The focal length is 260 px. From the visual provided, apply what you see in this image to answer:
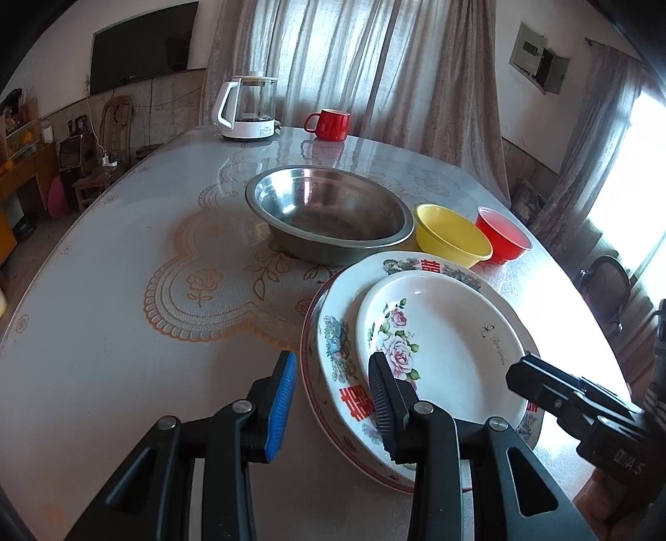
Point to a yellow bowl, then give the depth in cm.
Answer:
(452, 235), 33.5 cm

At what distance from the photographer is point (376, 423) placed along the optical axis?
120 mm

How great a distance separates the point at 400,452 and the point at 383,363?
0.045m

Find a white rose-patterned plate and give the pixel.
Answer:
(450, 346)

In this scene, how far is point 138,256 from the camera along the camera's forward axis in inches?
8.16

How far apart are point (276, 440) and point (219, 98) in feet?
1.964

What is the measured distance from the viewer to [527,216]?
1910 millimetres

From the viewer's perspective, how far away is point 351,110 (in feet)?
4.756

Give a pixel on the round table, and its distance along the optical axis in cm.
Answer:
(125, 291), 17.6 cm

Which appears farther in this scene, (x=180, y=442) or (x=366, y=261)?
(x=366, y=261)

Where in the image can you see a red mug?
[329, 123]

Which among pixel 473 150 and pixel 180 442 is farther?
pixel 473 150

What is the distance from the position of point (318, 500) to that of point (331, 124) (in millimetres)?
727

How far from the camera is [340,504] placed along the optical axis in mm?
112

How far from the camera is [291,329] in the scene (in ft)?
0.631

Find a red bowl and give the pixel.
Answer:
[502, 233]

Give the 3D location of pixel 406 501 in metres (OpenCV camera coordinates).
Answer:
(0.048, 0.134, 0.116)

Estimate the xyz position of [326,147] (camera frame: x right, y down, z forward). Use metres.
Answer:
(-0.009, -0.351, 0.557)

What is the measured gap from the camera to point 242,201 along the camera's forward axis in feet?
1.008

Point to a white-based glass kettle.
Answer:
(248,108)

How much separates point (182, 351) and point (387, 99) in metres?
1.899

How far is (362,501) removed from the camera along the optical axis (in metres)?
0.114

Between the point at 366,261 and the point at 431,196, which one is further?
the point at 431,196
